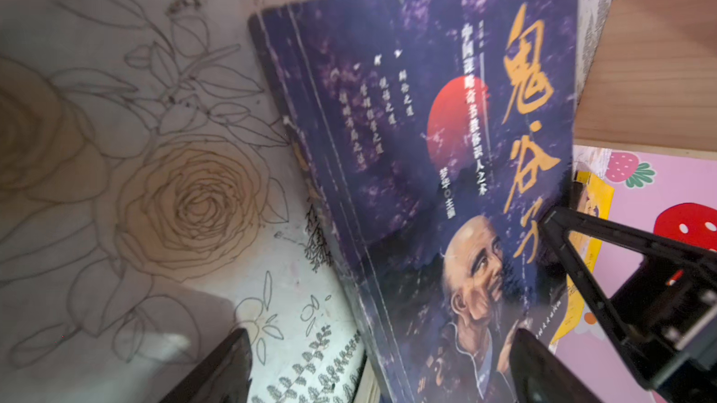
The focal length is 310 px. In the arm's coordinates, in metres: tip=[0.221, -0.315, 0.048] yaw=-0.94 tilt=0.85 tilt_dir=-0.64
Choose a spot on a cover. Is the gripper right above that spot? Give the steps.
Cover: at (420, 76)
Where the gripper would land: (319, 291)
Error right in the picture ≈ 0.032 m
Error up in the picture ≈ 0.076 m
Picture right, in the arm's axes = (cos(yaw), sin(yaw)) = (cos(-0.94), sin(-0.94)) = (0.590, -0.808)
Picture up, in the arm's axes = (-sin(yaw), cos(yaw)) = (0.808, 0.590)
Move = error right × picture right + error up × picture up = 0.032 × (0.590, -0.808) + 0.076 × (0.808, 0.590) = (0.080, 0.019) m
Goal = tip + move = (0.221, -0.315) + (0.080, 0.019) = (0.301, -0.296) m
Distance to move = √(0.080² + 0.019²) = 0.082 m
Lined up (within 0.02 m)? 0.082 ≥ 0.02, so no
